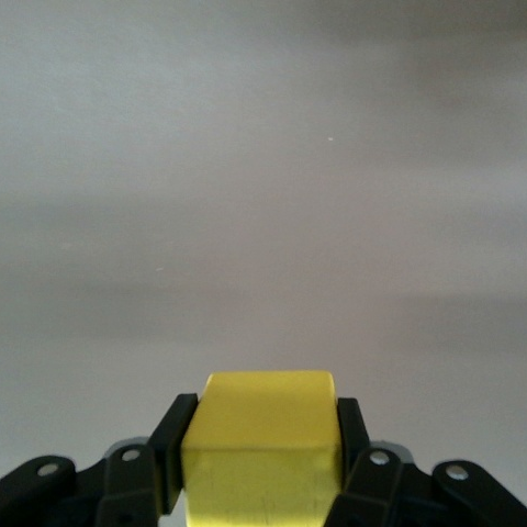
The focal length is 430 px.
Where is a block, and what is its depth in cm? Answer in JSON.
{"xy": [262, 440], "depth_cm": 12.5}
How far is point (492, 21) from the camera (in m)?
0.333
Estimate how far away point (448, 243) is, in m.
0.391
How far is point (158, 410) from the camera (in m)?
0.482
